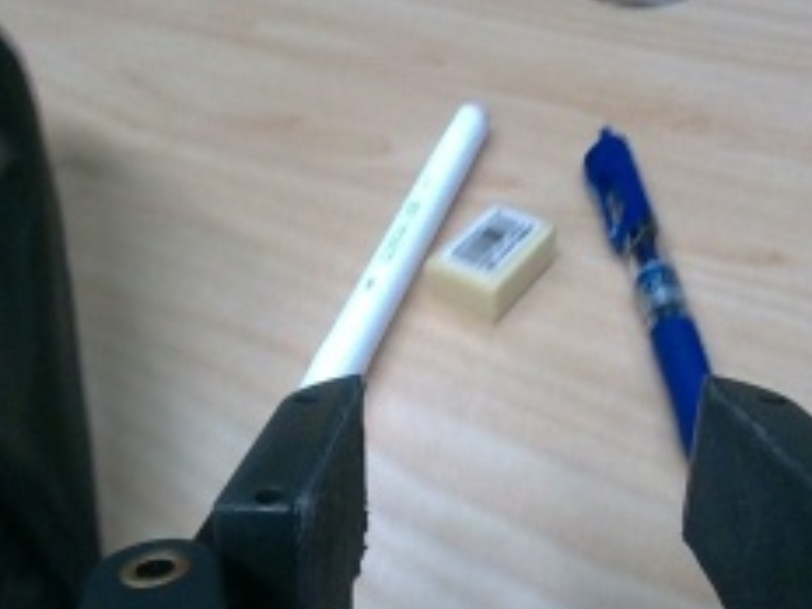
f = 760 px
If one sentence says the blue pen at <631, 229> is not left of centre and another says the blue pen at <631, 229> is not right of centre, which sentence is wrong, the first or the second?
the second

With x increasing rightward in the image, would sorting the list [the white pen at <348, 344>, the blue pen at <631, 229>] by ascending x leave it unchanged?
yes

